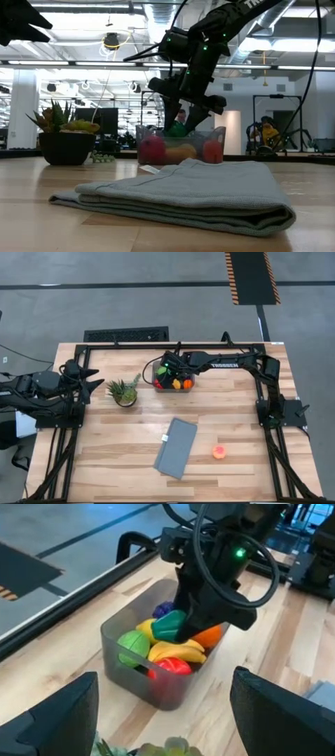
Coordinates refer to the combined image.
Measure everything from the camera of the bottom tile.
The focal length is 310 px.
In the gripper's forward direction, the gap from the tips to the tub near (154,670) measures 0.24 m.
